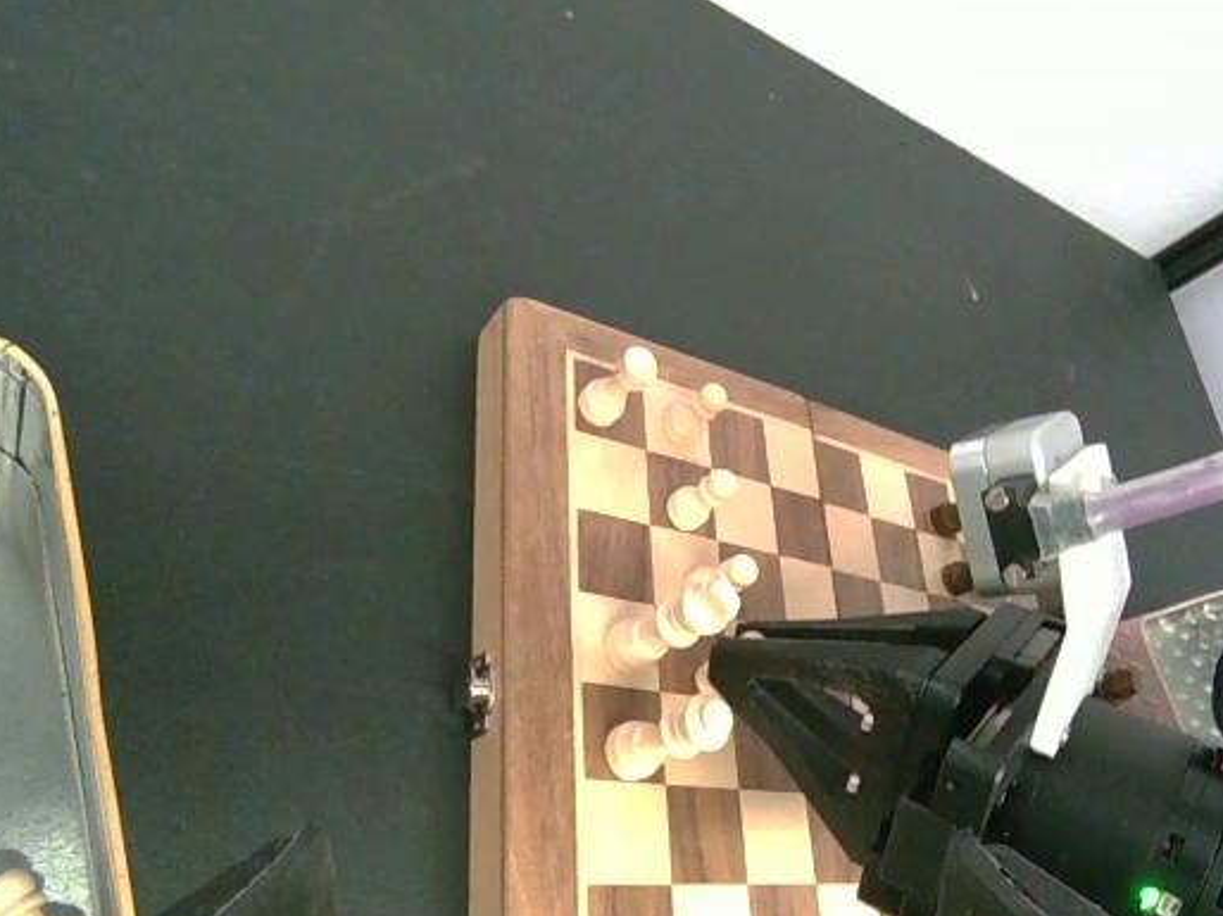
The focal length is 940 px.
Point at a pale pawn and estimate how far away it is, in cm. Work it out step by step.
Position in the image: (603, 398)
Opposite edges: (585, 419), (651, 353)
Apparent size = √((651 − 585)² + (419 − 353)²) = 93 px
Physical size ≈ 3.4 cm
Depth = focal length × physical size / apparent size = 940 × 3.4 / 93 = 34.4 cm
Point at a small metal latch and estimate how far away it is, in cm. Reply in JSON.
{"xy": [477, 700], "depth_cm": 28.3}
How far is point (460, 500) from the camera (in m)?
0.322
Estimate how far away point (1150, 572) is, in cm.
59.3
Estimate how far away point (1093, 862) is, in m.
0.223
